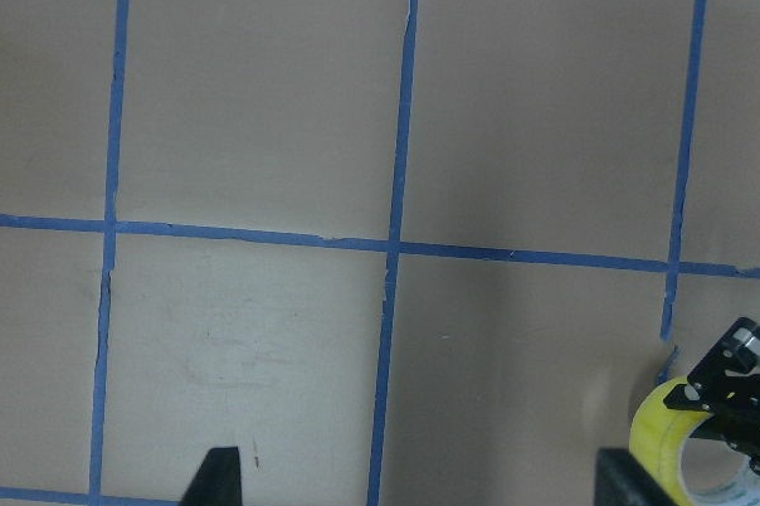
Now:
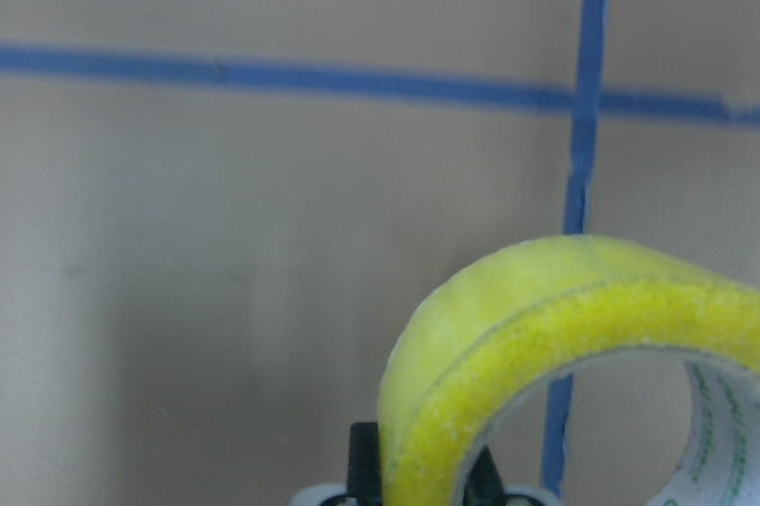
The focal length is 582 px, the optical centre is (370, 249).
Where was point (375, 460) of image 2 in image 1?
on the gripper
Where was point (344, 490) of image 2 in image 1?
on the gripper
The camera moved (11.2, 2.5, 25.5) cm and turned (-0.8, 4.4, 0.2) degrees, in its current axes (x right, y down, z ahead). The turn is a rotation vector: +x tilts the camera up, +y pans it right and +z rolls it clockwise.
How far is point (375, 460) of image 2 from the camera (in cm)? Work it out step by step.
In image 1: it moves with the camera, so can't triangulate
Depth by eye ≈ 13.9 cm
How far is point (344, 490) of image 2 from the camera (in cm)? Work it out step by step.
In image 1: it moves with the camera, so can't triangulate
Depth by eye ≈ 12.4 cm
